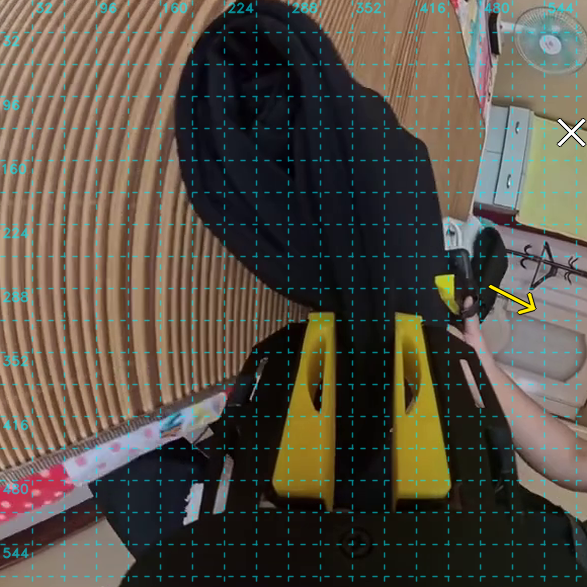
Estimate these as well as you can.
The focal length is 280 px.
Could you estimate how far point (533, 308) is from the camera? 2.32 m, roughly.
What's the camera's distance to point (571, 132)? Its depth is about 1.51 m.
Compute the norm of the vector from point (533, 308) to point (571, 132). Roughly 1.95 m in a straight line.
